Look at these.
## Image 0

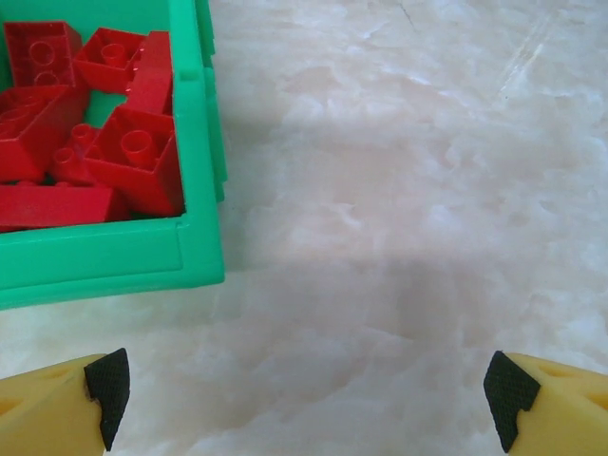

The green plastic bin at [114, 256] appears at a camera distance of 14 centimeters.
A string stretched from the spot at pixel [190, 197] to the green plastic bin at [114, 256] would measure 4 centimeters.
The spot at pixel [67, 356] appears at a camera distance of 16 centimeters.
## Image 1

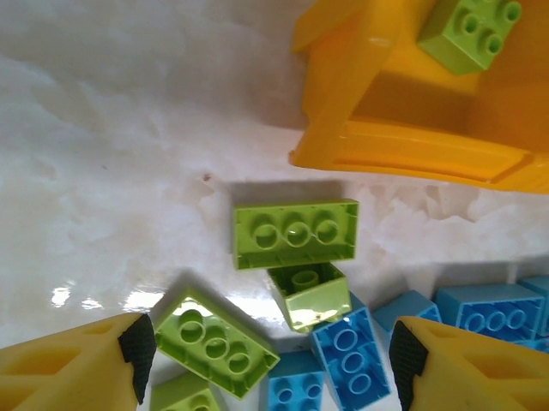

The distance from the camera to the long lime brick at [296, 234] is 17 centimeters.
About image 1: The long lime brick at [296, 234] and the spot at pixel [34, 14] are 14 centimeters apart.
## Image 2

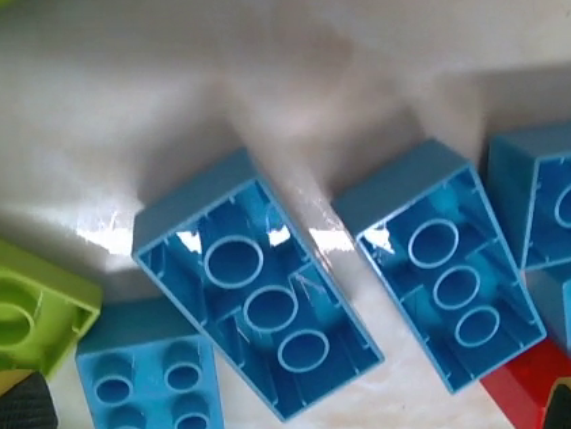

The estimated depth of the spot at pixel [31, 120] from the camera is 12 centimeters.
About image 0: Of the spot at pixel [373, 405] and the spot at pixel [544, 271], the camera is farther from the spot at pixel [544, 271].
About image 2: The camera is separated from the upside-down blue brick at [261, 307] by 13 centimeters.
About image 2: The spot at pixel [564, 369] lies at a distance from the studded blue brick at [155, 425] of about 12 centimeters.
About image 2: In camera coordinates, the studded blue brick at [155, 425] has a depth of 14 centimeters.
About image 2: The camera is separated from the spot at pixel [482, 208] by 13 centimeters.
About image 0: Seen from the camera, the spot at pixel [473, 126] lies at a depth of 23 centimeters.
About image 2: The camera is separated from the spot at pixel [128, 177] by 13 centimeters.
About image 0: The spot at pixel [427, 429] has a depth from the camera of 15 centimeters.
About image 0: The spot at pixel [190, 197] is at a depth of 13 centimeters.
